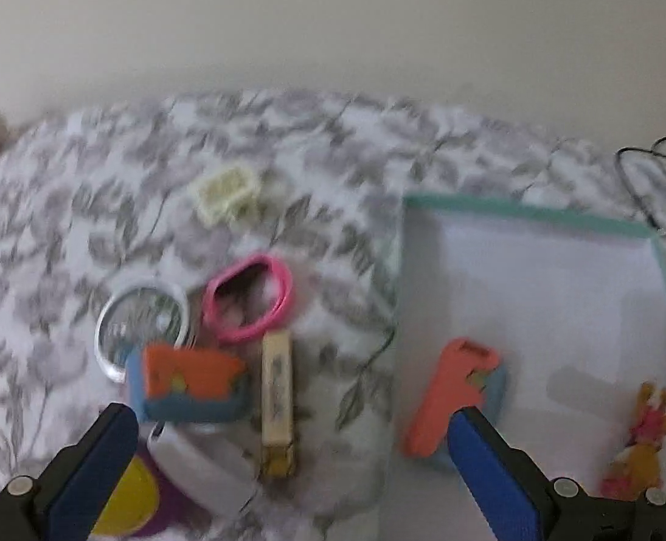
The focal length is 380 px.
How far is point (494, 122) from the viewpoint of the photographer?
1.099 feet

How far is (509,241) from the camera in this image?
0.249 m

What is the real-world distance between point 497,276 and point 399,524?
0.164m

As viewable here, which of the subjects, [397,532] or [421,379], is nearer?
[397,532]

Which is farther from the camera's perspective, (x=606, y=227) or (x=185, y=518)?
(x=606, y=227)

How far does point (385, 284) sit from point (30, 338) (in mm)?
280

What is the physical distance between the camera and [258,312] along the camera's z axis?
9.15 inches

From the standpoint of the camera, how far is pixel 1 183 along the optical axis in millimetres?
362

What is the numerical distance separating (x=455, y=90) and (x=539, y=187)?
6.33 inches

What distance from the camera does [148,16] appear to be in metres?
0.345

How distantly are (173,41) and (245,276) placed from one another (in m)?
0.351

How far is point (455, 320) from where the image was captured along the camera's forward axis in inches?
8.63

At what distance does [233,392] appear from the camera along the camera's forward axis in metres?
0.187

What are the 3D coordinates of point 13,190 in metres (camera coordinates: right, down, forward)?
(-0.405, -0.115, 0.345)

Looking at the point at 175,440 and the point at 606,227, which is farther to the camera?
the point at 606,227

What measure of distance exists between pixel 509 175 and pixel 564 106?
0.168 m

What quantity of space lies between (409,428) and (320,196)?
0.179 m

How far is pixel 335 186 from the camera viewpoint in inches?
11.36

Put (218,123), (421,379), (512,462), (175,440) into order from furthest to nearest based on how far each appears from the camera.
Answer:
(218,123) → (421,379) → (175,440) → (512,462)

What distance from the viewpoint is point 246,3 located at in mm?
328

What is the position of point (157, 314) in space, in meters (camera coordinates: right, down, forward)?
(-0.103, 0.025, 0.202)

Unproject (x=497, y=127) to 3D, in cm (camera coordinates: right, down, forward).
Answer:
(16.6, -14.3, 32.9)

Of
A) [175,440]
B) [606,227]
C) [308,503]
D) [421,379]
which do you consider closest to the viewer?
[175,440]
